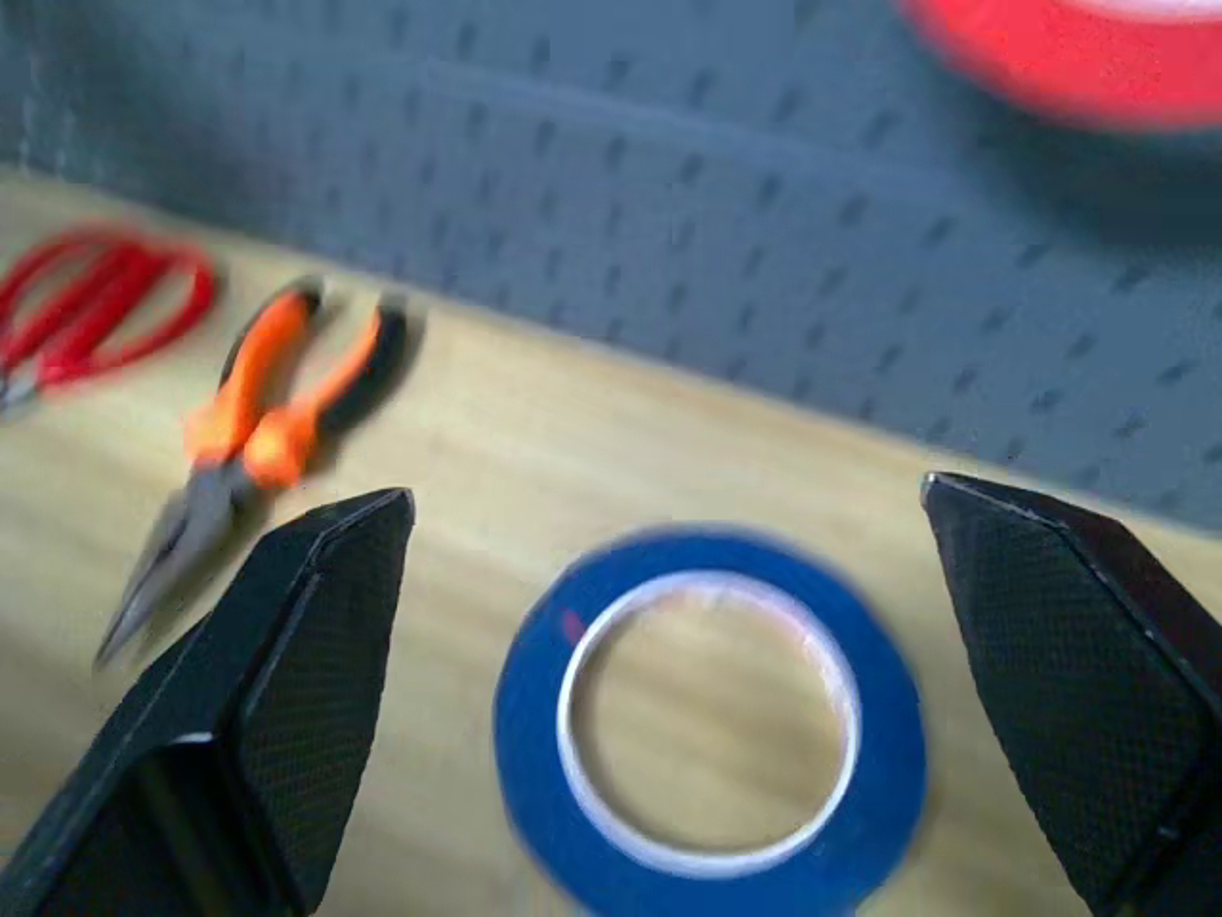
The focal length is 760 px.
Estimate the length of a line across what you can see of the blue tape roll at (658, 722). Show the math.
Real span ≈ 11.4 cm
Opposite edges: (495, 722), (919, 722)
Apparent span = 919 - 495 = 424 px
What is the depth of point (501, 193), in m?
0.27
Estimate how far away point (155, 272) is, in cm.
32.7
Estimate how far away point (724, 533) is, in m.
0.24
